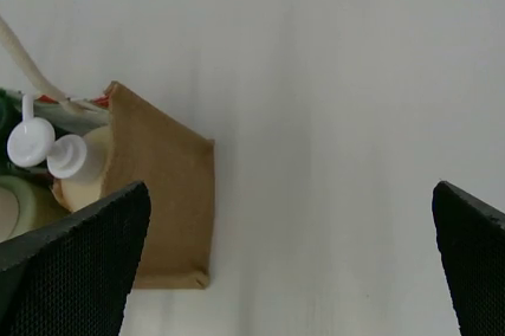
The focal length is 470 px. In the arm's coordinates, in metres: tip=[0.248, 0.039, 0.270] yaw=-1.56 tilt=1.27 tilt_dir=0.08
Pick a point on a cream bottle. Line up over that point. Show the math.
Cream bottle: at (78, 157)
Where the gripper would land: (365, 266)
Gap right in the picture ~ -0.168 m
Gap up in the picture ~ 0.057 m
Picture right, in the arm's axes = (cos(yaw), sin(yaw)) = (cos(-1.56), sin(-1.56)) = (0.011, -1.000)
Picture up, in the arm's axes = (-sin(yaw), cos(yaw)) = (1.000, 0.011)
Move = gap right * picture right + gap up * picture up = -0.168 * (0.011, -1.000) + 0.057 * (1.000, 0.011) = (0.055, 0.169) m
Goal = tip + move = (0.248, 0.039) + (0.055, 0.169) = (0.303, 0.208) m
Distance to move = sqrt(0.055**2 + 0.169**2) = 0.178 m
Lined up before moving (within 0.02 m)? 0.178 >= 0.02, so no
